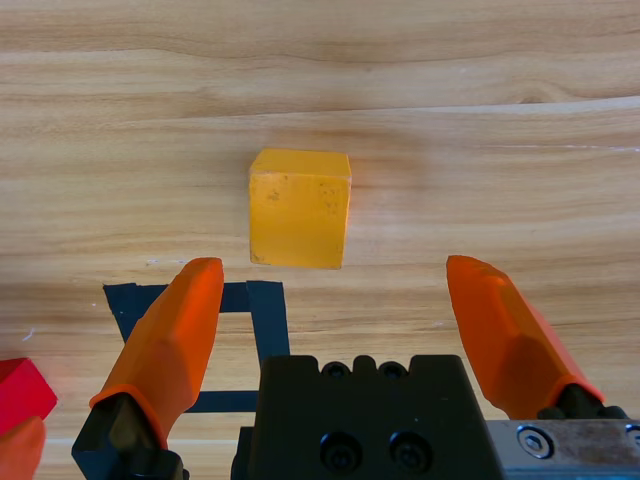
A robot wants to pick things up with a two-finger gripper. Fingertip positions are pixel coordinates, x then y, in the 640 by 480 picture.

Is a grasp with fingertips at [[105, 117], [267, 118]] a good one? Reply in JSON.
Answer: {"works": false, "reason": "slips"}

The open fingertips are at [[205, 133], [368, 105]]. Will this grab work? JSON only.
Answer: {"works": false, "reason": "slips"}

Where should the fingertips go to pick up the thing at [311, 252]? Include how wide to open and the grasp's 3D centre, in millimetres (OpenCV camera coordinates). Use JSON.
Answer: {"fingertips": [[237, 191], [369, 203]], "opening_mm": 61, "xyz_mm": [-7, -24, 181]}

